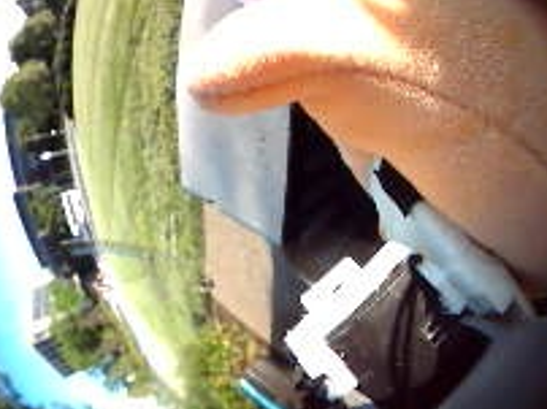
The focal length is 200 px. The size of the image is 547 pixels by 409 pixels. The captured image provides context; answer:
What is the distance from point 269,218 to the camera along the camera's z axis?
419 mm

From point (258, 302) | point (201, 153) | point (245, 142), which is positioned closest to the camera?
point (245, 142)

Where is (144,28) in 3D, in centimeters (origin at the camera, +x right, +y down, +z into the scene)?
(-117.0, -167.7, 127.6)

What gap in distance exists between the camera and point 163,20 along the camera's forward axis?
1.102 metres

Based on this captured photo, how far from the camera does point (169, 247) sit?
2.236 metres

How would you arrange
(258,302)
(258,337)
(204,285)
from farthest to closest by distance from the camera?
1. (204,285)
2. (258,337)
3. (258,302)

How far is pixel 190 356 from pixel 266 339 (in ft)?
2.515

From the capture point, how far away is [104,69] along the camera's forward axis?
85.06 inches

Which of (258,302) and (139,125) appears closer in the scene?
(258,302)

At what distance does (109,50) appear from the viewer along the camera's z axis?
1900mm

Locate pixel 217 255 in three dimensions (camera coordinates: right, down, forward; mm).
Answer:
(-452, 436, 1657)

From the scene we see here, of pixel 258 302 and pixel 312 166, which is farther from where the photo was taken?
pixel 258 302

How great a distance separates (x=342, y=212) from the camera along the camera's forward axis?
293mm

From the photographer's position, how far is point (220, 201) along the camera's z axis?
494 millimetres

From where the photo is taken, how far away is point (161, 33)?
1168 mm

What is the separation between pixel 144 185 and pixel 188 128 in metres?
2.169

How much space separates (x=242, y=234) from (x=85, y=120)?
4846 millimetres

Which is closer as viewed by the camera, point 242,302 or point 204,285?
point 242,302

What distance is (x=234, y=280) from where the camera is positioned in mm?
1629

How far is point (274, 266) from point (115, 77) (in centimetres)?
308.7

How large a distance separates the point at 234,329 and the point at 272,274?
1107mm

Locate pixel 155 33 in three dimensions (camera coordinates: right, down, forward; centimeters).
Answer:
(-96.2, -146.1, 120.9)

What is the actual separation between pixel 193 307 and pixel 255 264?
1655 mm
